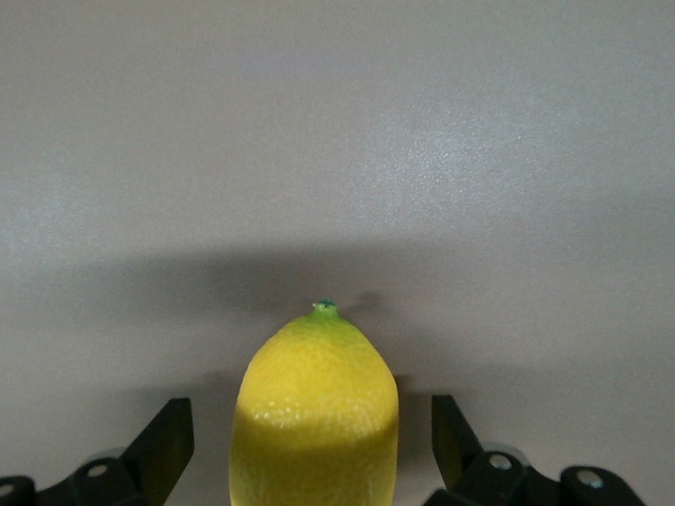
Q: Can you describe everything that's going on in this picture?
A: A yellow lemon with a greenish tip sits near the bottom of the view, between two black gripper fingers. Behind it is a plain, slightly shiny grey surface with soft shadows across it. Nothing else is in view.
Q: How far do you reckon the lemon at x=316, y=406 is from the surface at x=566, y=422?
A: 4.3 inches
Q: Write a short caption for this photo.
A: Lemon between two black gripper fingers
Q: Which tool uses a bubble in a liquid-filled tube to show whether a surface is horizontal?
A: A spirit level
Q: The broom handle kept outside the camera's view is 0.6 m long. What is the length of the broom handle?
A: 0.6 m
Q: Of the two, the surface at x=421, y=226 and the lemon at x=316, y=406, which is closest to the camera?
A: the lemon at x=316, y=406
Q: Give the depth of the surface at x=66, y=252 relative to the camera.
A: 6.8 inches
